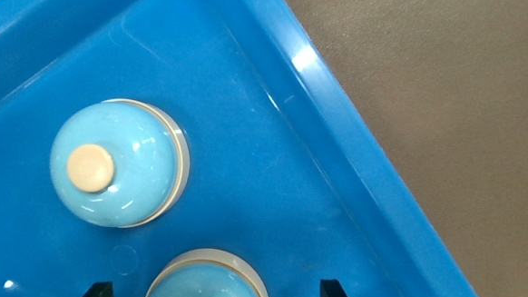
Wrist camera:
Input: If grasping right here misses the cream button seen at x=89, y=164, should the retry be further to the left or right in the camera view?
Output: left
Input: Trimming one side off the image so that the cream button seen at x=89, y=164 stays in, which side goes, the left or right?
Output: right
